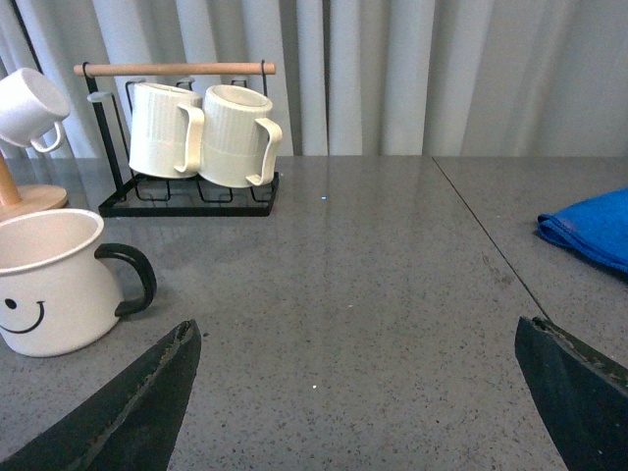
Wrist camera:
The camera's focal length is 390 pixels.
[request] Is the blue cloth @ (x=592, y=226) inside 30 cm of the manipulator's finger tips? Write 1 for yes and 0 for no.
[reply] 0
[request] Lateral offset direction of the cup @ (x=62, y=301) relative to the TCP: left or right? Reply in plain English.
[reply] Looks like left.
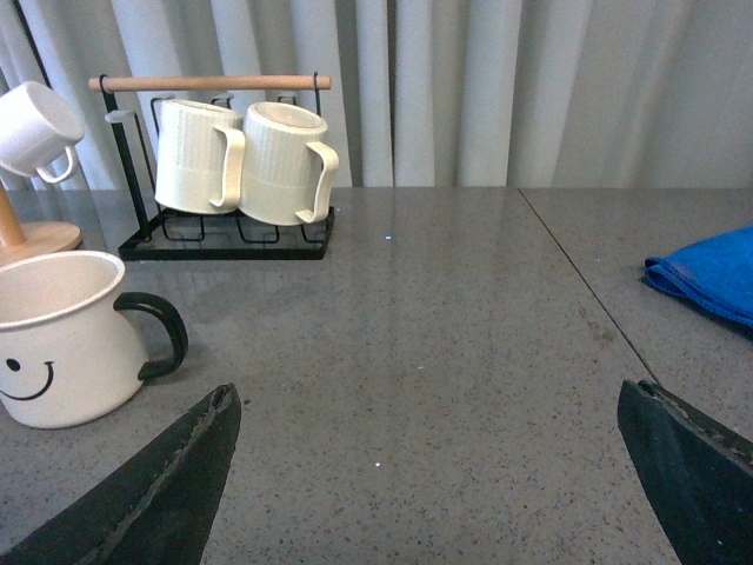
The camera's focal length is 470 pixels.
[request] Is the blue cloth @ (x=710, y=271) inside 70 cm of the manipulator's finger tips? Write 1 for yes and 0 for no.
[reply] 1
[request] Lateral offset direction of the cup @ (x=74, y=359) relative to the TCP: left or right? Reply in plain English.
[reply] Looks like left.
